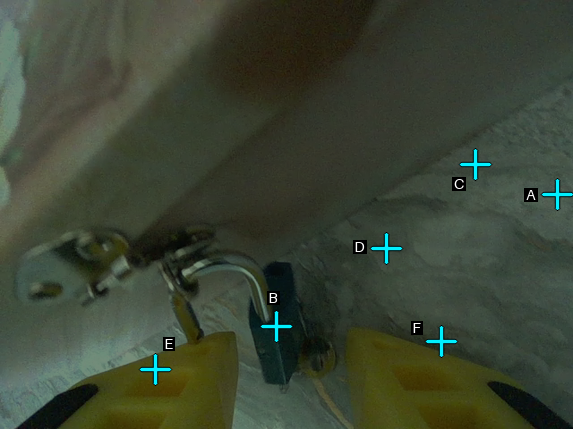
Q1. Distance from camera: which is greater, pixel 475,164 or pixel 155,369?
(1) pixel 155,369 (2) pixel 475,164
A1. 2

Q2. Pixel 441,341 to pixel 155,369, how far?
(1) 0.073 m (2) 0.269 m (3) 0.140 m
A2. 1

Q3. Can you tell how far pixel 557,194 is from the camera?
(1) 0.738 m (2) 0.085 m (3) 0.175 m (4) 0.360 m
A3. 2

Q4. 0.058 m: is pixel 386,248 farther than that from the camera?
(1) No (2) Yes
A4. 2

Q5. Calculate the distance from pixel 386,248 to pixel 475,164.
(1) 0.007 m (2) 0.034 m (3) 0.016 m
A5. 2

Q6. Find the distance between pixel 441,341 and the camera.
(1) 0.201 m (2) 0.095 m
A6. 2

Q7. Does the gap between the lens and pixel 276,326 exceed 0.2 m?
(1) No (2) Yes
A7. 1

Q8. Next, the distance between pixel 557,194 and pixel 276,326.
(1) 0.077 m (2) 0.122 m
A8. 1

